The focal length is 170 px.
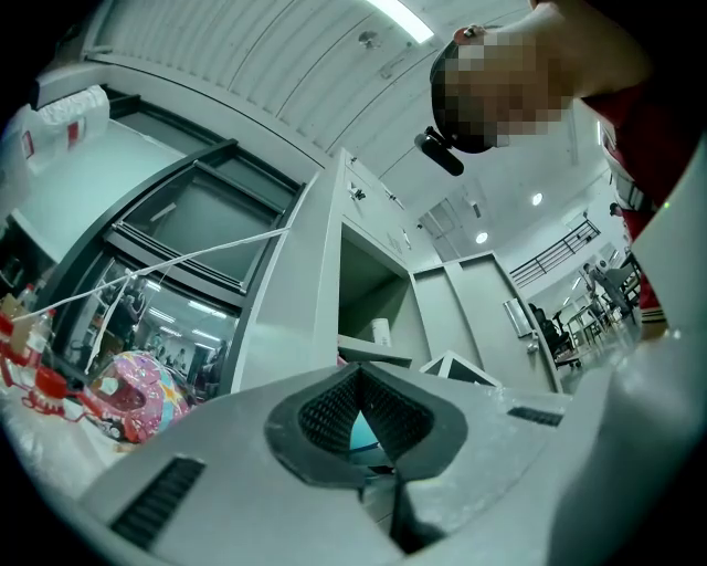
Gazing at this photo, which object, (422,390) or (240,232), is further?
(240,232)

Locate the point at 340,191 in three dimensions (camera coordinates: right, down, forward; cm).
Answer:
(-3.9, -24.5, 42.3)

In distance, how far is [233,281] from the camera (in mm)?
760

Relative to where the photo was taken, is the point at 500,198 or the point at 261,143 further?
the point at 500,198

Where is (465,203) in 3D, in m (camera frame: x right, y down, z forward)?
(3.364, -2.361, 4.278)

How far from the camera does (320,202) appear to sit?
44.9cm

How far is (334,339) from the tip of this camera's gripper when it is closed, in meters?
0.073

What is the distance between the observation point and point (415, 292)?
1.411 feet

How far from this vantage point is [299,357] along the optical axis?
0.540 ft

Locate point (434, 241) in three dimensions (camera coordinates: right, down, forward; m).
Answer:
(2.771, -1.388, 5.415)

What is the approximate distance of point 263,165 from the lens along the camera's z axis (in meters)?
1.498

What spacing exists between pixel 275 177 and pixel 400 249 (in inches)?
73.29

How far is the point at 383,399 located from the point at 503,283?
17.71 inches

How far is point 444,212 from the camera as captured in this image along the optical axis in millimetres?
4583

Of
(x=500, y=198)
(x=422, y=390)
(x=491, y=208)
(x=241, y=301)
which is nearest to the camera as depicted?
(x=422, y=390)

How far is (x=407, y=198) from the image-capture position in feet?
7.373

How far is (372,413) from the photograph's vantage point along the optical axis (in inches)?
3.48

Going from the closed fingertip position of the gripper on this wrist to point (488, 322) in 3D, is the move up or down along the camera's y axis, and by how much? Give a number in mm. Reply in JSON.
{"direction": "down", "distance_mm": 40}

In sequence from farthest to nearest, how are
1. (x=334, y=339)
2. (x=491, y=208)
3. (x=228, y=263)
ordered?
(x=491, y=208), (x=228, y=263), (x=334, y=339)

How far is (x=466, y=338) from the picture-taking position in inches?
12.47

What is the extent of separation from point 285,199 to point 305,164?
45.8cm

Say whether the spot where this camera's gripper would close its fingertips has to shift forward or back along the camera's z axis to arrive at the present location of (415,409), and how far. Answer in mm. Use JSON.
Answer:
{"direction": "back", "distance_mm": 50}

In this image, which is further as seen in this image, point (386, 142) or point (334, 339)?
point (386, 142)

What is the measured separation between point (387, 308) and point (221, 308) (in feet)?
2.674

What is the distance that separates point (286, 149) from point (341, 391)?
2126 mm

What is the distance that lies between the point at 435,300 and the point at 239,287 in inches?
34.89

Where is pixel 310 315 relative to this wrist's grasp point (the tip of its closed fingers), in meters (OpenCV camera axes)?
(-0.059, -0.014, 0.076)
